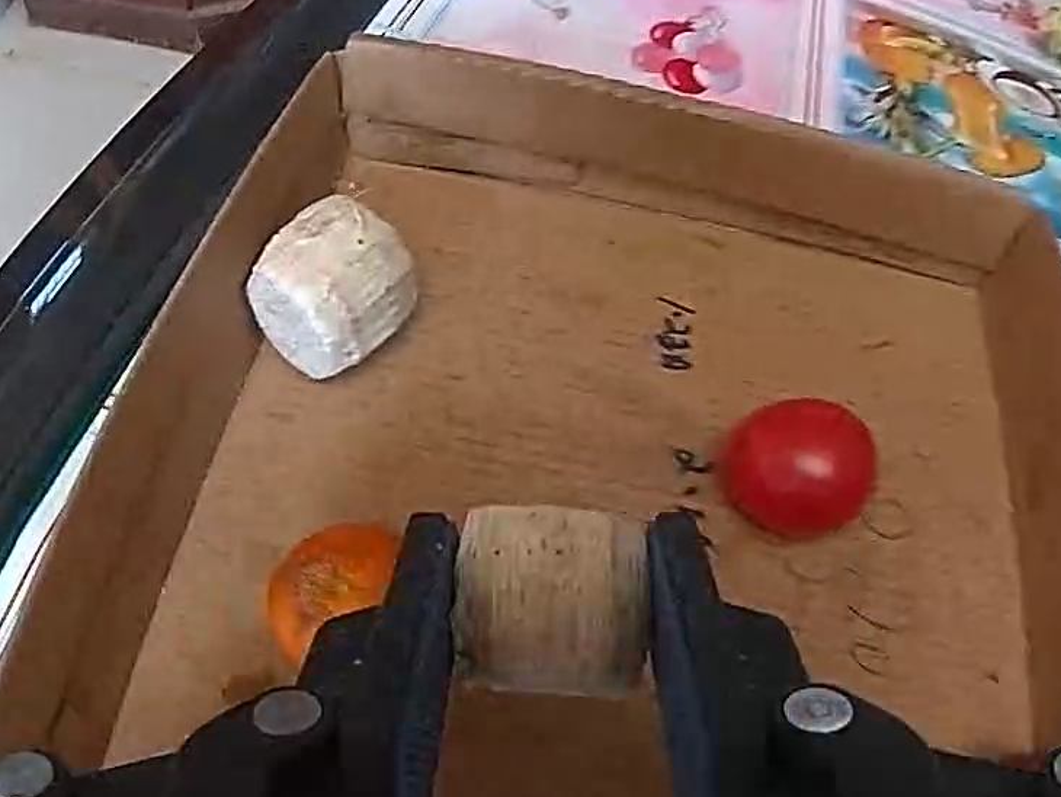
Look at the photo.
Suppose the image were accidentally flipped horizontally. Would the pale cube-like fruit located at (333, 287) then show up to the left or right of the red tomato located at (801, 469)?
right

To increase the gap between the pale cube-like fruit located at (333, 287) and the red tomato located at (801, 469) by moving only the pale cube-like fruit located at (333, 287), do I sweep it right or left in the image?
left

